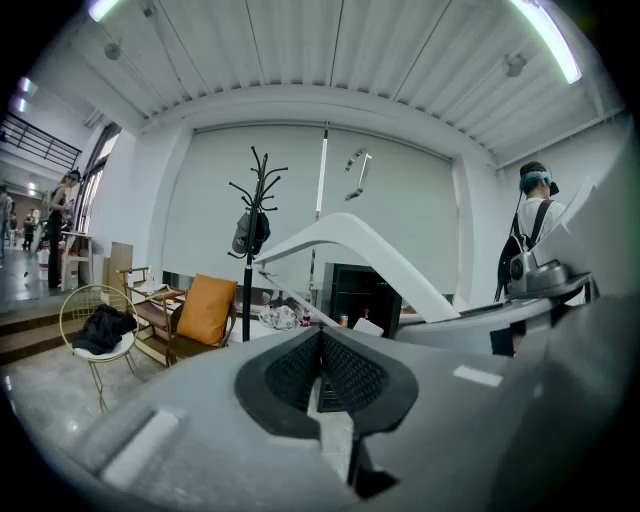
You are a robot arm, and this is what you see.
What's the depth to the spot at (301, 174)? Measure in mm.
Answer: 1415 millimetres.
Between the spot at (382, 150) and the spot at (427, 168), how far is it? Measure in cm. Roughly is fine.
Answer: 65 centimetres.
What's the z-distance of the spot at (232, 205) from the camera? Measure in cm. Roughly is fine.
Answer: 137 centimetres.
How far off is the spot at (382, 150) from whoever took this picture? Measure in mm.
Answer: 1496 millimetres.
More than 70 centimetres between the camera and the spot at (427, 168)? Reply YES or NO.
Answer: YES.
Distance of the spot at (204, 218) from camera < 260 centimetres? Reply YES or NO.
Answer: YES.
